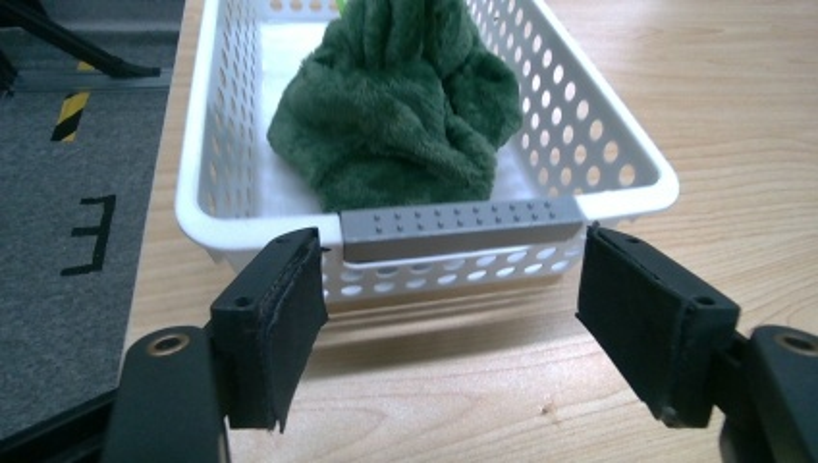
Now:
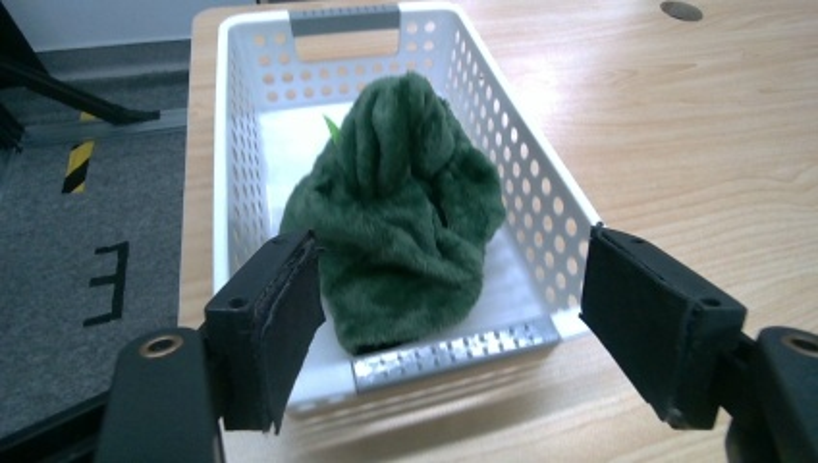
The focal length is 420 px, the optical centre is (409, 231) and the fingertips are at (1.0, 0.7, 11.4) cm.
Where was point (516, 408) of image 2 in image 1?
[517, 330]
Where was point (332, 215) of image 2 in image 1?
[332, 80]
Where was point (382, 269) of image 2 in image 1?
[383, 157]
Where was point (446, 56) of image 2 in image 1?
out of view
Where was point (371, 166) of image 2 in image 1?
[380, 35]
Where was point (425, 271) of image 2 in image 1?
[431, 156]
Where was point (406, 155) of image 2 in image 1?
[420, 25]
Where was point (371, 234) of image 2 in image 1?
[374, 101]
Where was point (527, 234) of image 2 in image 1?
[542, 153]
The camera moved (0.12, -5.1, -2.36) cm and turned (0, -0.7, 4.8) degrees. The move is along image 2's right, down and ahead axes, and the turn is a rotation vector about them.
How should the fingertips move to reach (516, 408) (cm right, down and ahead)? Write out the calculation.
Match in image 1: (517, 330)
Lens distortion: small
With the camera's turn undone = (517, 330) rotated by (0, 0.7, -4.8) degrees = (530, 321)
Parallax in y = 321 - 408 = -87 px
Pixels from centre = 321 - 231 = 90 px
Depth = (focal length * move down - pixels from centre * move ahead) / parallax = (420 * (-5.1) - 90 * (-2.36)) / (-87) = (-2142 - (-212.4)) / (-87) = -1929.6 / (-87) = 22.2 cm
Right of the camera = (x - centre x) * depth / focal length = (516 - 409) * 22.2 / 420 = 5.7 cm
Down from the camera = (y - centre y) * depth / focal length = (408 - 231) * 22.2 / 420 = 9.4 cm
From the fingertips = (right, down, depth) - fingertips = (5.7, 9.4, 22.2) - (1.0, 0.7, 11.4) = (4.7, 8.7, 10.8) cm
Between the fingers? no
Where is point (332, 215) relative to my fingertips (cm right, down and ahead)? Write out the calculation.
Match in image 1: (332, 80)
Lens distortion: small
With the camera's turn undone = (332, 80) rotated by (0, 0.7, -4.8) degrees = (325, 87)
Parallax in y = 87 - 215 = -128 px
Pixels from centre = 87 - 231 = -144 px
Depth = (focal length * move down - pixels from centre * move ahead) / parallax = (420 * (-5.1) - (-144) * (-2.36)) / (-128) = (-2142 - 339.84) / (-128) = -2481.84 / (-128) = 19.4 cm
Right of the camera = (x - centre x) * depth / focal length = (332 - 409) * 19.4 / 420 = -3.6 cm
Down from the camera = (y - centre y) * depth / focal length = (215 - 231) * 19.4 / 420 = -0.7 cm
From the fingertips = (right, down, depth) - fingertips = (-3.6, -0.7, 19.4) - (1.0, 0.7, 11.4) = (-4.6, -1.4, 8.0) cm
Between the fingers? no
